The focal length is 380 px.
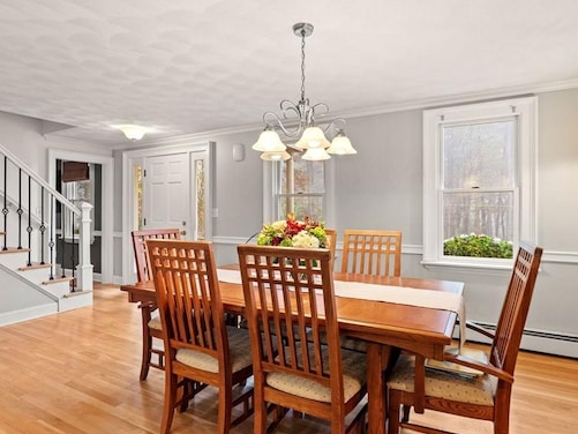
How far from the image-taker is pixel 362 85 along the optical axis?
11.0 feet

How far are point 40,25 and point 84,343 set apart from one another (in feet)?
8.91

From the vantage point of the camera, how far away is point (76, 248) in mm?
6827

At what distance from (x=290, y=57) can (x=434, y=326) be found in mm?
2039

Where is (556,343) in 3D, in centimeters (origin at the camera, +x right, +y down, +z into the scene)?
(231, 109, 322)

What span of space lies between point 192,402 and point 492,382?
184 cm

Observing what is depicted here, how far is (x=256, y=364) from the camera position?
183 cm

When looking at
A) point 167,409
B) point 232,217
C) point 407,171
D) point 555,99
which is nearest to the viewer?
point 167,409

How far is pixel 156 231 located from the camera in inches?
121

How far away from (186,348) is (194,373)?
0.14 m

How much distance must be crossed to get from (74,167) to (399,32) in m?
6.27

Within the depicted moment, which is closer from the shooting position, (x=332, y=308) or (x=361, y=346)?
(x=332, y=308)

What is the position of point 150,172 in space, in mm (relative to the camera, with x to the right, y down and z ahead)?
(-2094, -677, 5903)

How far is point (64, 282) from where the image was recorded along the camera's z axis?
4824 mm

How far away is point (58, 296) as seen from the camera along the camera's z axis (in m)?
4.76

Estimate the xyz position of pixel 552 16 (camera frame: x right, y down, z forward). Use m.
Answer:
(1.50, -1.14, 2.10)

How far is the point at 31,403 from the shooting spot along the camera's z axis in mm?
2572

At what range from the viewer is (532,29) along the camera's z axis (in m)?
2.26

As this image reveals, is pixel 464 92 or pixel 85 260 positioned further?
pixel 85 260

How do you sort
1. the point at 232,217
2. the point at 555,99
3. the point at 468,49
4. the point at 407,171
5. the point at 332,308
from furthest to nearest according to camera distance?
the point at 232,217 > the point at 407,171 > the point at 555,99 > the point at 468,49 > the point at 332,308

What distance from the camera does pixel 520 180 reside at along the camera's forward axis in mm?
3338

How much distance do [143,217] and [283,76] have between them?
383 cm

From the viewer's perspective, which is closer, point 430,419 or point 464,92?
point 430,419
